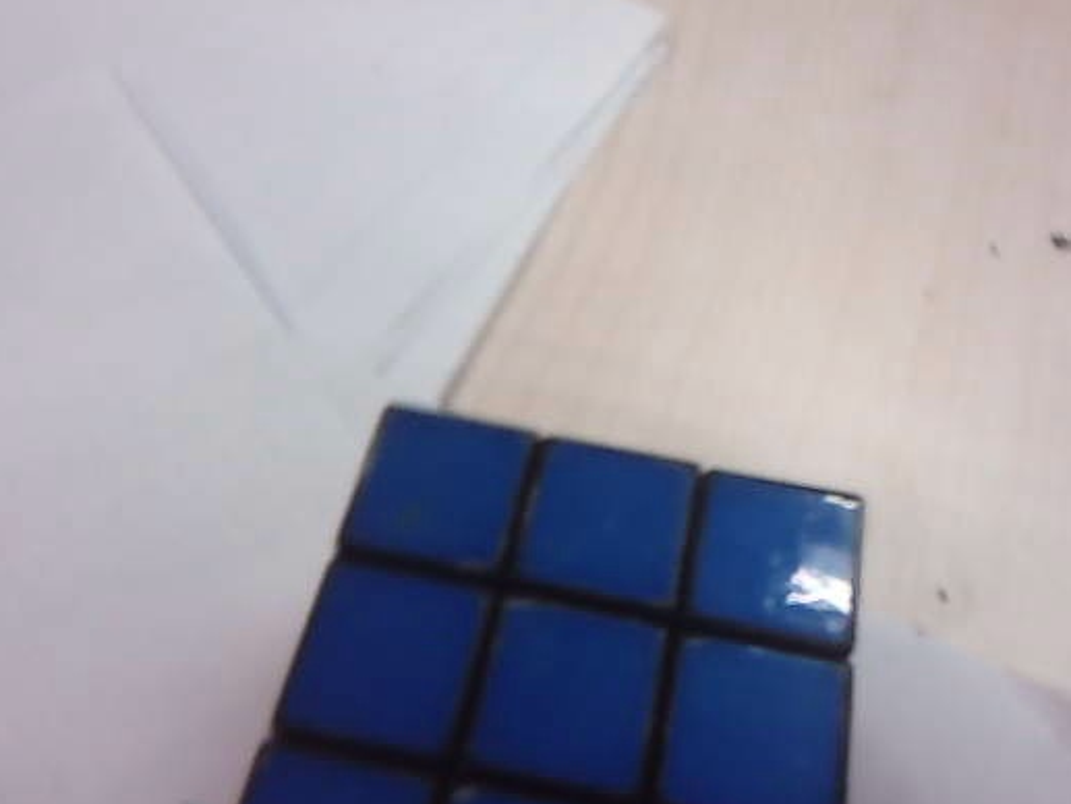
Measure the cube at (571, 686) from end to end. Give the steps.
Real size: about 1.6 cm
Opposite edges: (551, 777), (589, 611)
Apparent size = sqrt((589 - 551)^2 + (777 - 611)^2) = 170 px
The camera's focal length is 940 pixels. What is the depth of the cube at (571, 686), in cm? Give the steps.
Distance from the camera = focal length * real size / apparent size = 940 * 1.6 / 170 = 8.8 cm
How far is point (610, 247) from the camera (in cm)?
19.0
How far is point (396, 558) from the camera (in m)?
0.10
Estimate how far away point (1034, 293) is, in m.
0.19
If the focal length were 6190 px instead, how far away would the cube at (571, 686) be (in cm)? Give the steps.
Distance from the camera = focal length * real size / apparent size = 6190 * 1.6 / 170 = 58.3 cm
